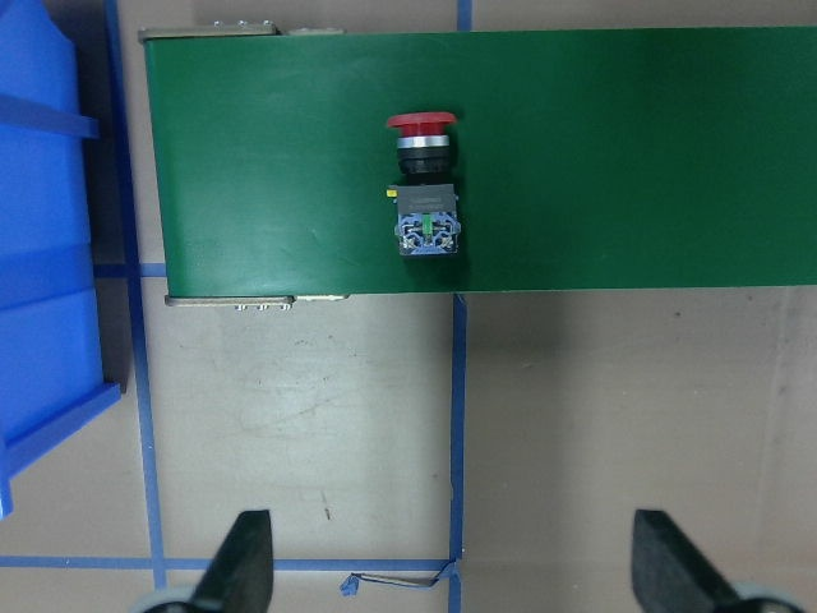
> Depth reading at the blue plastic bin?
About 14.9 inches
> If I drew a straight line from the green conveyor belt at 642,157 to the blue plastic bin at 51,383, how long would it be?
About 15.5 inches
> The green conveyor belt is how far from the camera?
About 13.8 inches
